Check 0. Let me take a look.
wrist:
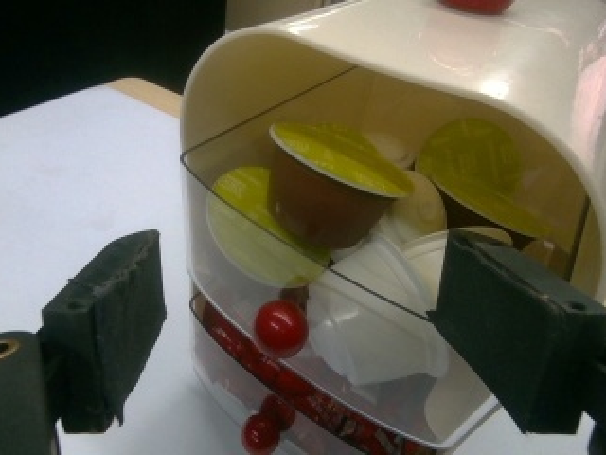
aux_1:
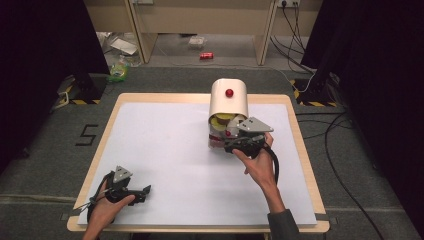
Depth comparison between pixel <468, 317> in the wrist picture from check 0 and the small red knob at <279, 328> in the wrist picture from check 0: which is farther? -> the small red knob at <279, 328> in the wrist picture from check 0
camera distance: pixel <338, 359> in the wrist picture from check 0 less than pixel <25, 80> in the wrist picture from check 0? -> yes
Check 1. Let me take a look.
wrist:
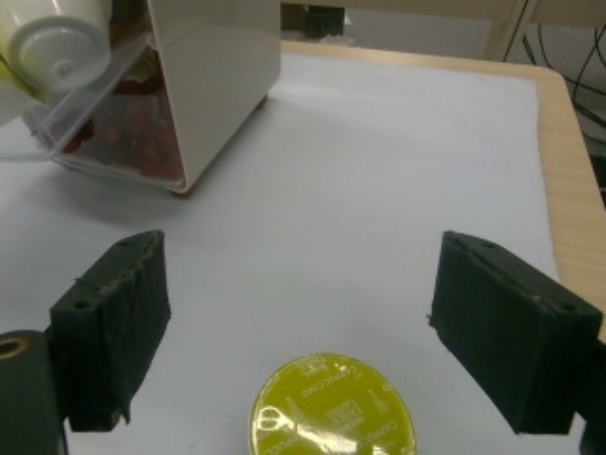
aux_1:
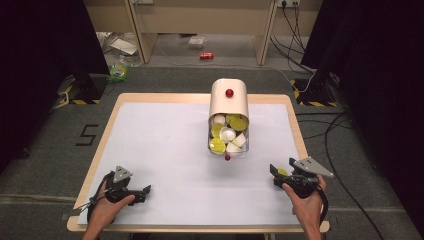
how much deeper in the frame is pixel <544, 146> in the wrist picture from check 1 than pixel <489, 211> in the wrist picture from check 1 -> roughly 81 millimetres
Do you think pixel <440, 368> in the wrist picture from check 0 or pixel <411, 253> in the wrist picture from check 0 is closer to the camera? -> pixel <440, 368> in the wrist picture from check 0
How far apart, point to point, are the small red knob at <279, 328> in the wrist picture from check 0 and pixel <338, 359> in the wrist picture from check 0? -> roughly 26 millimetres
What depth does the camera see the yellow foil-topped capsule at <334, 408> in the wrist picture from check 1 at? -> roughly 138 millimetres
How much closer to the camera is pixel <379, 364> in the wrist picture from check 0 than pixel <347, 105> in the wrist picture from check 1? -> 211 millimetres
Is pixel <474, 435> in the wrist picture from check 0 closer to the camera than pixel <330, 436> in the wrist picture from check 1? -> no
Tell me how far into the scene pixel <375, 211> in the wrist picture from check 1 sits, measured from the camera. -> roughly 260 millimetres
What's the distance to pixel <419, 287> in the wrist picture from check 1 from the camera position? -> roughly 223 millimetres
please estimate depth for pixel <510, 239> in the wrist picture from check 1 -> roughly 250 millimetres
